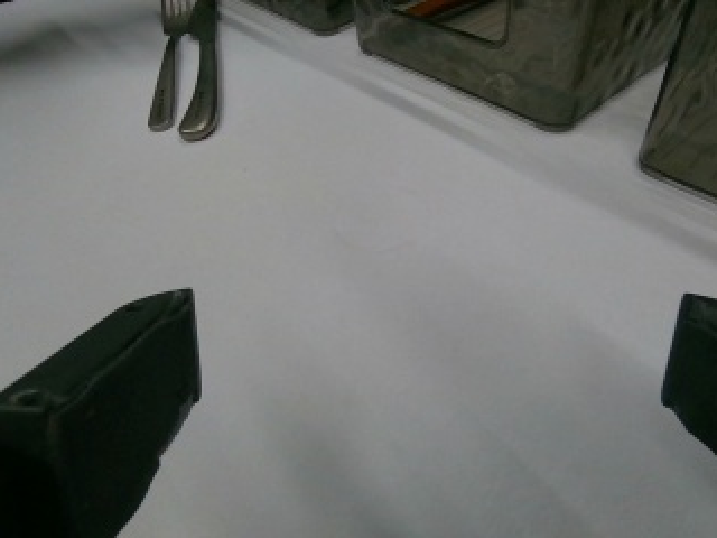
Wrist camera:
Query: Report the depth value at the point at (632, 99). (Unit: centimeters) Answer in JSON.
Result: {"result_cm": 22.8}
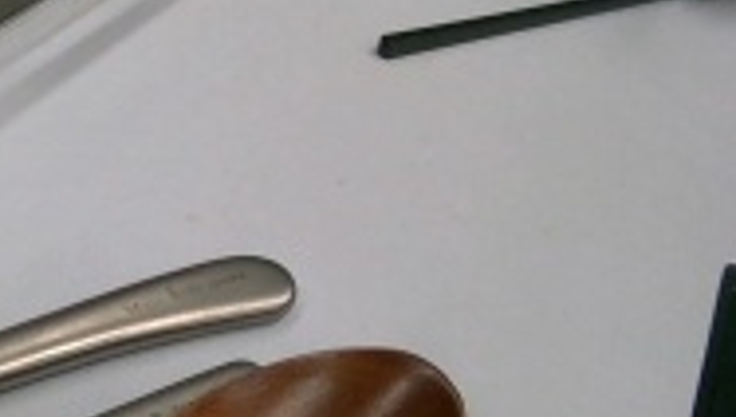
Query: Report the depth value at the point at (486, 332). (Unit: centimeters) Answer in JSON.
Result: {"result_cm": 20.7}
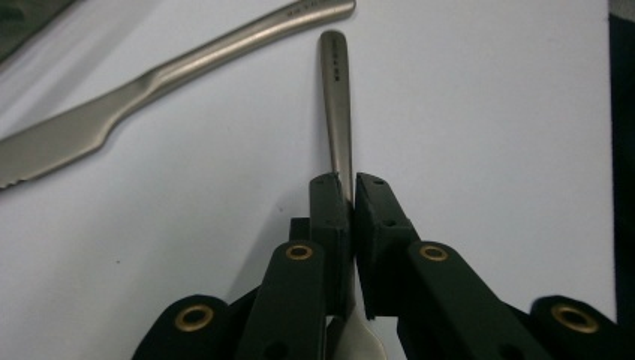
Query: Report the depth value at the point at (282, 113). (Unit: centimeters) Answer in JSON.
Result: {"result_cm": 14.1}
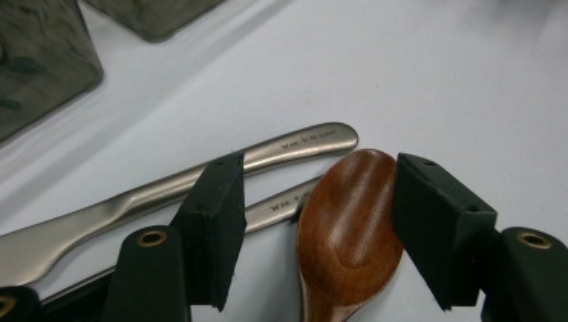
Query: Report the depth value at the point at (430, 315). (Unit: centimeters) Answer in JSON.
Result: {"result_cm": 12.6}
